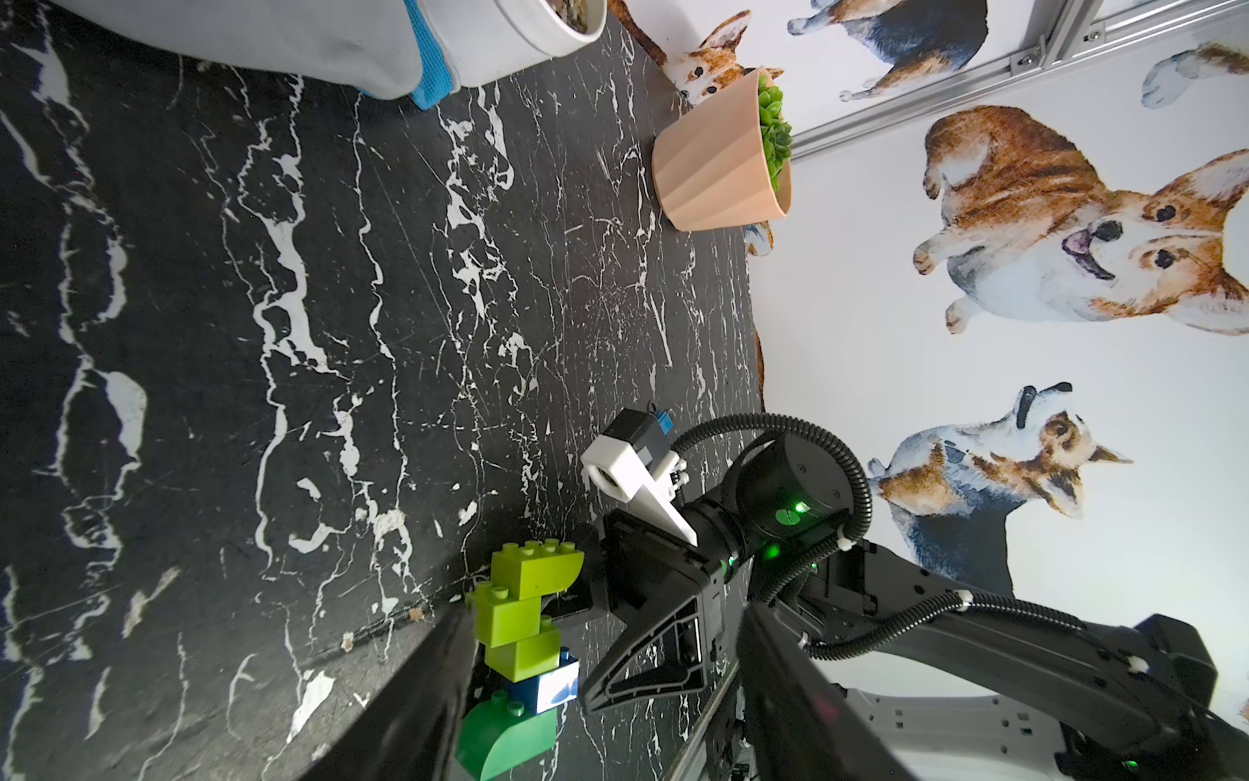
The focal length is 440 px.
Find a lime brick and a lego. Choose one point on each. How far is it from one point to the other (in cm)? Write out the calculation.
Lime brick: pixel (540, 567), depth ≈ 24.7 cm
Lego: pixel (527, 657), depth ≈ 24.1 cm
Difference in the image plane ≈ 4.5 cm
Depth difference = 24.7 - 24.1 = 0.6 cm
Straight-line distance = √(difference in the image plane² + depth difference²) = √(4.5² + 0.6²) = 4.5 cm
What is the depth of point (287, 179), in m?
0.19
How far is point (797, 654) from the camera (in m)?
0.08
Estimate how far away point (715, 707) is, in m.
0.52
